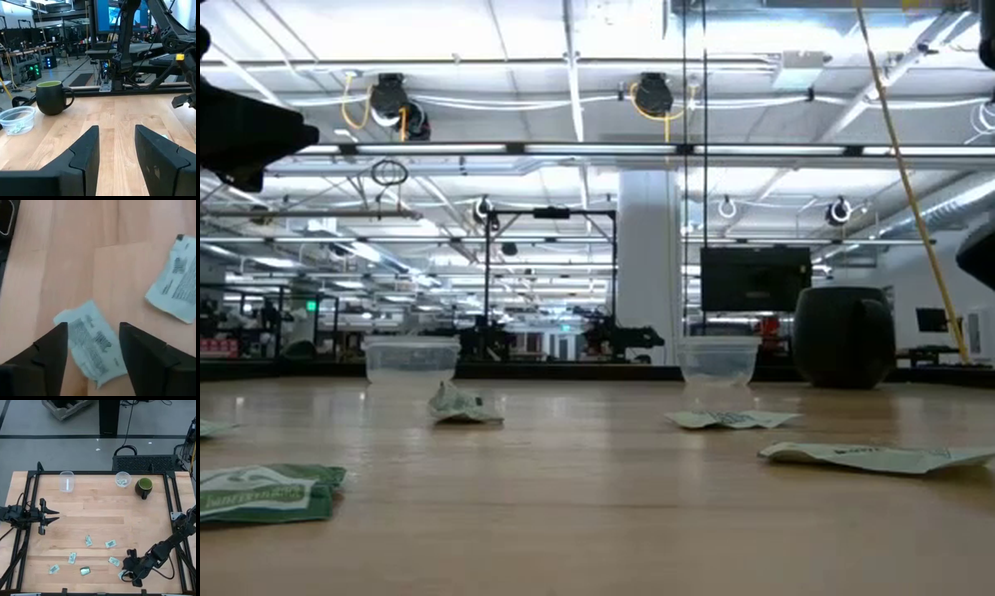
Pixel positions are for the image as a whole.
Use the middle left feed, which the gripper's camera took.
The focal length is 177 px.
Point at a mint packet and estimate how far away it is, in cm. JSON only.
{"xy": [92, 338], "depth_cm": 12.8}
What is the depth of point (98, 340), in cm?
12.6
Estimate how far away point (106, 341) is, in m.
0.124
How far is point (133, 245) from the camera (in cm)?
14.1
